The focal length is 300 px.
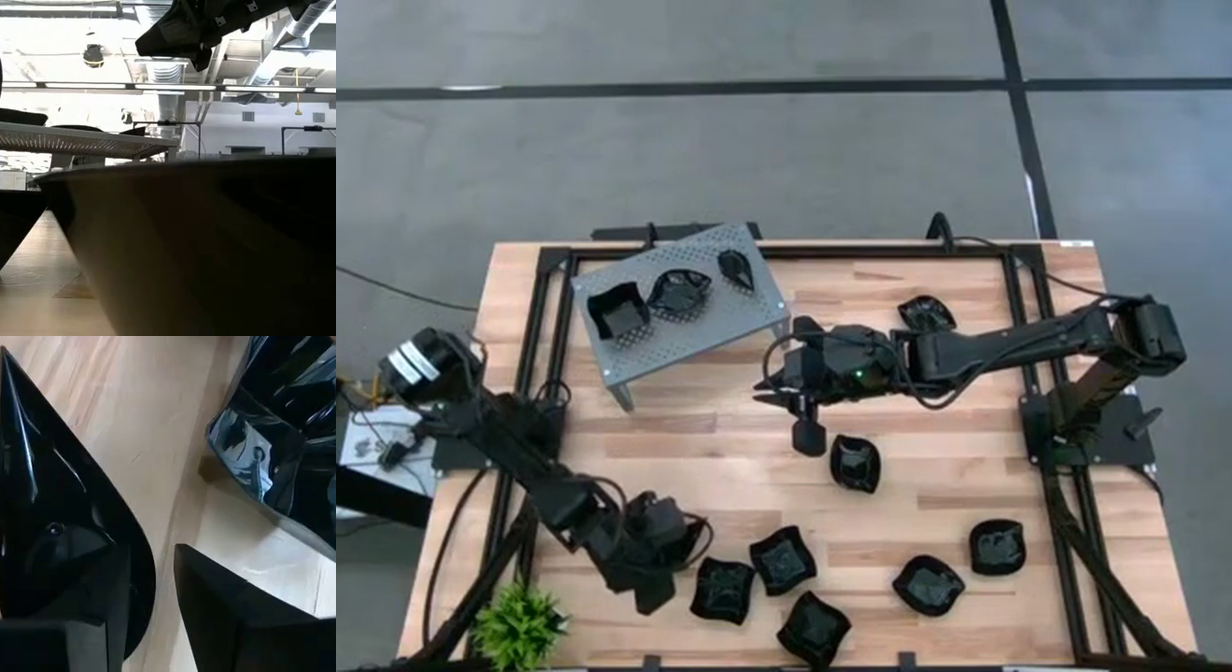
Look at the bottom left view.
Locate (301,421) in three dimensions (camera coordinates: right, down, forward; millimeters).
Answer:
(66, -42, 163)

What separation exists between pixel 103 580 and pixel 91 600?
1.0cm

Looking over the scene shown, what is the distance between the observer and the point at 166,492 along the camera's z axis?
0.124m

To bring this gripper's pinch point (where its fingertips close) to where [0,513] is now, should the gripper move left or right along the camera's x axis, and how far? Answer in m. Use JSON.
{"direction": "left", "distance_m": 0.047}

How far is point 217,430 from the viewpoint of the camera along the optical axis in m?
0.096

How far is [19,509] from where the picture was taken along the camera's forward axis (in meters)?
0.089

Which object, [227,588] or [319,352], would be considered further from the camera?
[319,352]

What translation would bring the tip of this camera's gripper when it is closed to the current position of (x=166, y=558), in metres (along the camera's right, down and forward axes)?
(0.004, 0.001, 0.009)

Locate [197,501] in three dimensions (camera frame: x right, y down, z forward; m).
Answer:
(0.012, -0.001, 0.131)

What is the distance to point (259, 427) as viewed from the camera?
0.154m

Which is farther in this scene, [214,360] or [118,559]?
[214,360]

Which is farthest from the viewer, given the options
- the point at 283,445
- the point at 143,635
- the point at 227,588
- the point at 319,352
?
the point at 283,445

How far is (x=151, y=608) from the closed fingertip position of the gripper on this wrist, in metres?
0.019

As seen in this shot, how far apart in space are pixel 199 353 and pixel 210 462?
53mm

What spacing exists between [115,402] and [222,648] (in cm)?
9.4

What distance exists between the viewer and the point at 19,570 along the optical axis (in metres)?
0.089

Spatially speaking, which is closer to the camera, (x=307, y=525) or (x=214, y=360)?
(x=307, y=525)

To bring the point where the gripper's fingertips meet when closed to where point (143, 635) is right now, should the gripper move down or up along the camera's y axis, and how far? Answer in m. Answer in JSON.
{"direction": "down", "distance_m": 0.028}

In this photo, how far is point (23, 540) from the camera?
9.0 centimetres

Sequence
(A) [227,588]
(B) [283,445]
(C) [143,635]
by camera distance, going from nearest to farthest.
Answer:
(A) [227,588] → (C) [143,635] → (B) [283,445]

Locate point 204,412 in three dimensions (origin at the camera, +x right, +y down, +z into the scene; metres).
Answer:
(0.016, -0.041, 0.140)

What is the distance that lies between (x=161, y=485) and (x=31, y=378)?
0.206ft

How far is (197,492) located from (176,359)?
0.198 ft

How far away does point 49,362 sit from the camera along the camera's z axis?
4.19 inches

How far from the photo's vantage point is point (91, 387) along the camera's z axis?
114 millimetres

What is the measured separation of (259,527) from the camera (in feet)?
0.479

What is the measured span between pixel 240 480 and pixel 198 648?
0.166ft
